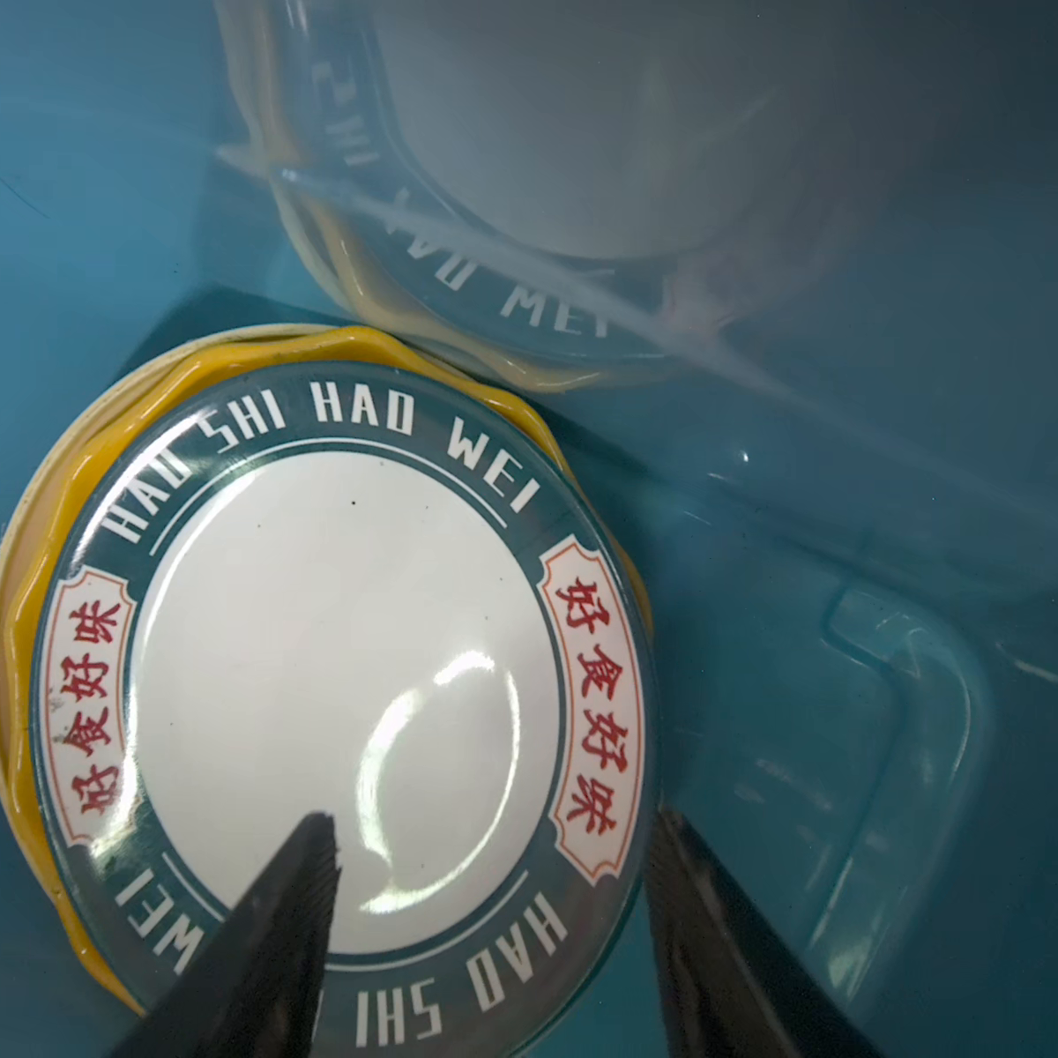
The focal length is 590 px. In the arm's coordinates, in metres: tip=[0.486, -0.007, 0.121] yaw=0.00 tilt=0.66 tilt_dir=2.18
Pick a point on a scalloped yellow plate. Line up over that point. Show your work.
Scalloped yellow plate: pixel (219, 361)
Spot straight below the gripper: (579, 732)
Offset right in the picture ≈ -0.093 m
Offset up in the picture ≈ 0.092 m
Picture right, in the arm's axes = (cos(yaw), sin(yaw)) = (cos(0.00), sin(0.00)) = (1.000, 0.000)
Picture up, in the arm's axes = (-sin(yaw), cos(yaw)) = (0.000, 1.000)
Move = offset right × picture right + offset up × picture up = -0.093 × (1.000, 0.000) + 0.092 × (0.000, 1.000) = (-0.093, 0.092) m
Goal = tip + move = (0.486, -0.007) + (-0.093, 0.092) = (0.393, 0.085) m
Distance to move = √((-0.093)² + 0.092²) = 0.131 m
Lined up before moving (within 0.02 m)? 0.131 ≥ 0.02, so no
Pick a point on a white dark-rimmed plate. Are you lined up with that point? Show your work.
White dark-rimmed plate: pixel (348, 642)
Spot straight below the gripper: (579, 732)
Offset right in the picture ≈ -0.066 m
Offset up in the picture ≈ 0.018 m
Picture right, in the arm's axes = (cos(yaw), sin(yaw)) = (cos(0.00), sin(0.00)) = (1.000, 0.000)
Picture up, in the arm's axes = (-sin(yaw), cos(yaw)) = (0.000, 1.000)
Move = offset right × picture right + offset up × picture up = -0.066 × (1.000, 0.000) + 0.018 × (0.000, 1.000) = (-0.066, 0.018) m
Goal = tip + move = (0.486, -0.007) + (-0.066, 0.018) = (0.420, 0.011) m
Distance to move = √((-0.066)² + 0.018²) = 0.068 m
Lined up (within 0.02 m)? 0.068 ≥ 0.02, so no
